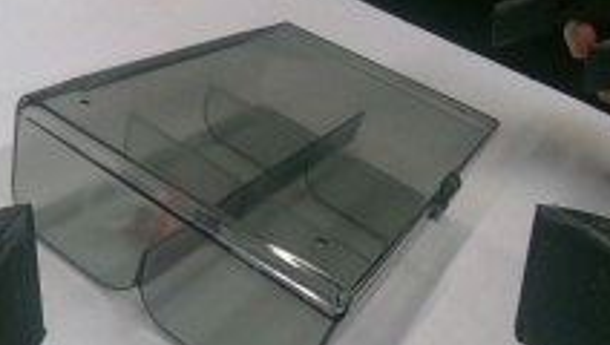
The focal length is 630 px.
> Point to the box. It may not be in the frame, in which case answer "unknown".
(254, 188)
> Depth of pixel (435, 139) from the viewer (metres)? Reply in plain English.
Somewhere near 0.325m.
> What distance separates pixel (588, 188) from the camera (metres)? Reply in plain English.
About 0.427m.
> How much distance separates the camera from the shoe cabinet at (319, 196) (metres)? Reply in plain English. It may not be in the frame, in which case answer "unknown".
unknown
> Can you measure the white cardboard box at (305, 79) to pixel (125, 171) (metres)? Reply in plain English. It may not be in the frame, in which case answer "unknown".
unknown
